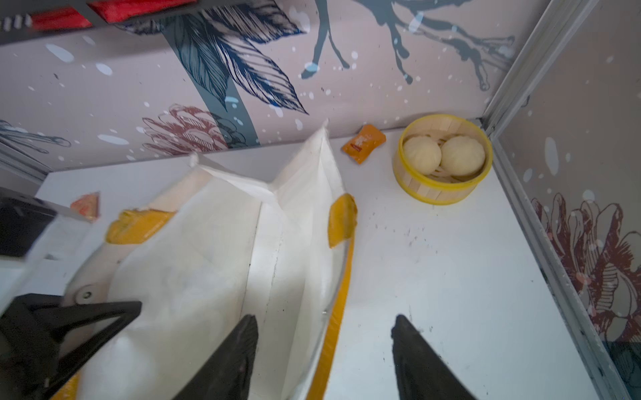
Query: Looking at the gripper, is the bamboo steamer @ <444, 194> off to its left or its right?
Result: Right
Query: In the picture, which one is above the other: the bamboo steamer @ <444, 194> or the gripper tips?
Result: The bamboo steamer @ <444, 194>
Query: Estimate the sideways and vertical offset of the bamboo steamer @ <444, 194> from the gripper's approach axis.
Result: Right 222 mm, down 89 mm
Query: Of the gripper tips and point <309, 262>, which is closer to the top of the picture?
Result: Point <309, 262>
